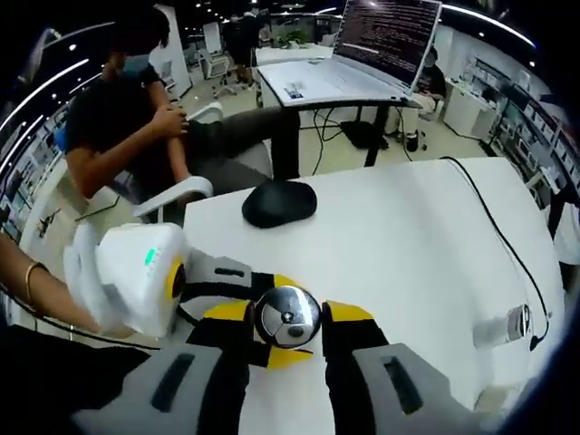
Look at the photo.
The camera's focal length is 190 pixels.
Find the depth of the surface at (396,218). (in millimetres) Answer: Its depth is about 246 millimetres.
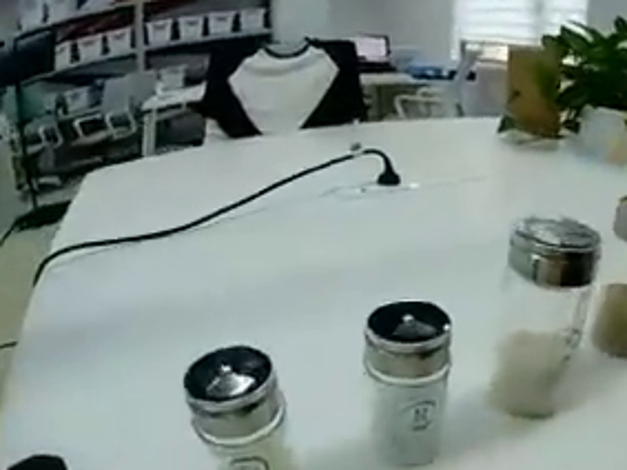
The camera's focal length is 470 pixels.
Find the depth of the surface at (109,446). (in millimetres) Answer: Its depth is about 275 millimetres.
